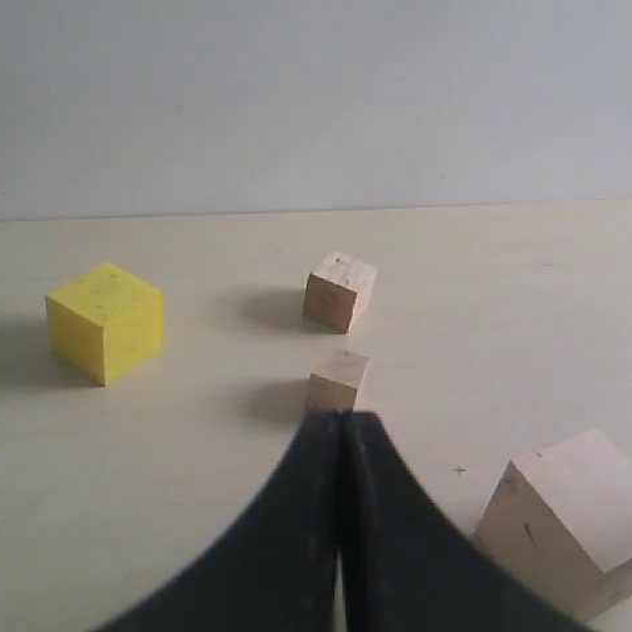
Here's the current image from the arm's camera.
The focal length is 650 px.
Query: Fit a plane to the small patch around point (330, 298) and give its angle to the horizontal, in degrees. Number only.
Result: 89
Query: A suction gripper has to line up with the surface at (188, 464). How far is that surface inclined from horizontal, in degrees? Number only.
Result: 0
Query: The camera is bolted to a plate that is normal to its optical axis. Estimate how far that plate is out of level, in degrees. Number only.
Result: 51
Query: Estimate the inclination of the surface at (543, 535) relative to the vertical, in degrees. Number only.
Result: 1
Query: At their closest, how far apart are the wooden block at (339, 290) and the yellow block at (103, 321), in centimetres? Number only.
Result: 13.4
